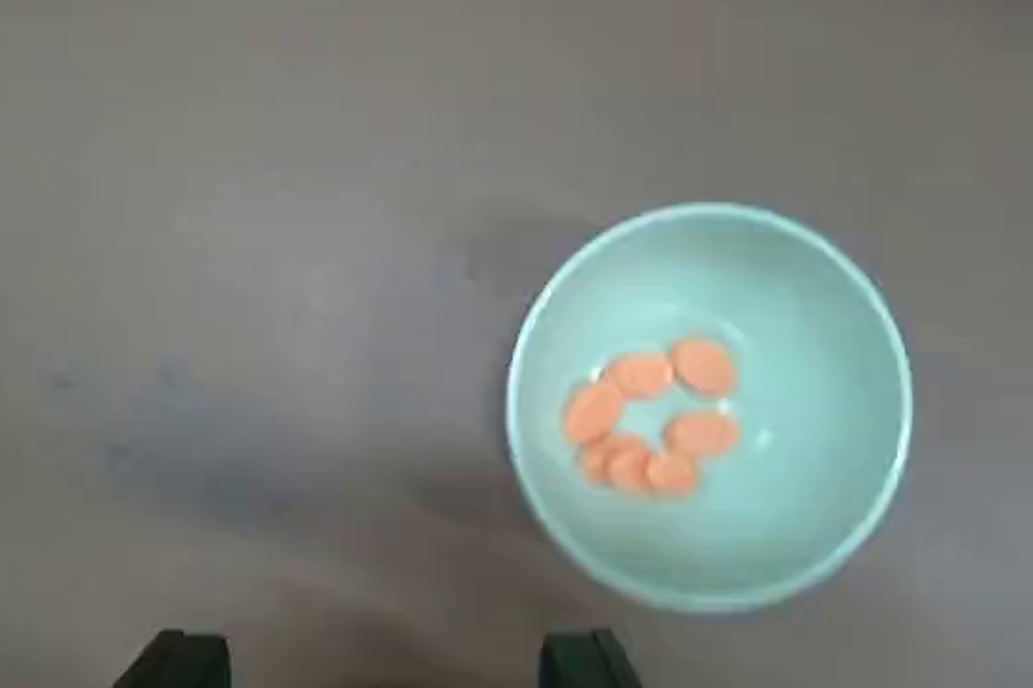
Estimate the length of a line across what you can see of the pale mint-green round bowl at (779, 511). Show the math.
True size ≈ 12.2 cm
Opposite edges: (709, 204), (709, 611)
Size in the image = 611 - 204 = 407 px
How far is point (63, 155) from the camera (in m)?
0.273
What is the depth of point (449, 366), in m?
0.272
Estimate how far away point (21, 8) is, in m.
0.273
